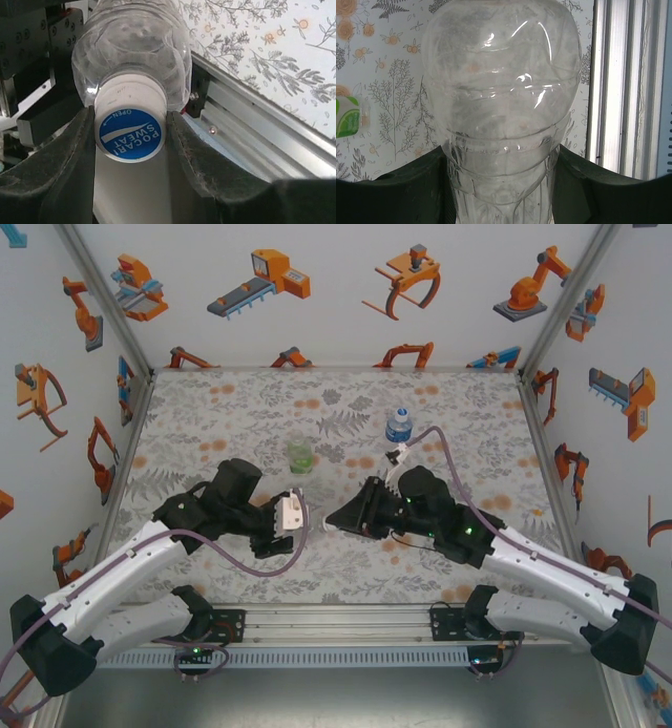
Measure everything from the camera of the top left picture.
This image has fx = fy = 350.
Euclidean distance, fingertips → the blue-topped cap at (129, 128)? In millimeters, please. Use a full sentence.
The distance separating the blue-topped cap at (129, 128) from the fingertips is 14 millimeters.

